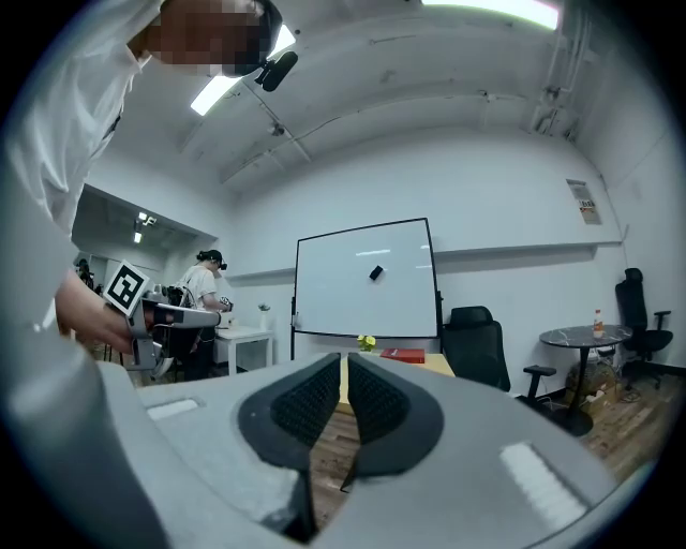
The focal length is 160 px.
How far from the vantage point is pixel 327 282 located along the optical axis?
1381 mm

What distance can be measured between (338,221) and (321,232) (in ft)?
0.713

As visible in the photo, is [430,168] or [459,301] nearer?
[459,301]

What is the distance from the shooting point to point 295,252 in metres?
1.789

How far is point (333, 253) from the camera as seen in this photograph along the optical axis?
140.9cm

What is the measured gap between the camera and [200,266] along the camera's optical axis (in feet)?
3.936

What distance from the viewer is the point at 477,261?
1193mm

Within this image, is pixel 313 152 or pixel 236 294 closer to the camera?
pixel 313 152

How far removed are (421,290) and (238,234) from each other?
108.00 inches

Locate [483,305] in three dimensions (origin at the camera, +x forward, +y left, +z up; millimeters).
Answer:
(1113, -1189, -258)

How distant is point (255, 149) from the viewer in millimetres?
1918

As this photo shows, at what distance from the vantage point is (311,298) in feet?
4.636

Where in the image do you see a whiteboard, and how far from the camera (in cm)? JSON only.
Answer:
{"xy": [367, 280], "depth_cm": 125.3}

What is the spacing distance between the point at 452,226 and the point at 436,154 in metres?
0.880

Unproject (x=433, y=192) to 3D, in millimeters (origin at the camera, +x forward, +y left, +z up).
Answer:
(1311, -842, 765)

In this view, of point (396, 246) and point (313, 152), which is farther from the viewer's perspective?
point (313, 152)

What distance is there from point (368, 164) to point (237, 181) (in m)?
2.317

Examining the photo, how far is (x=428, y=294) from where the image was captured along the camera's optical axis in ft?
3.495
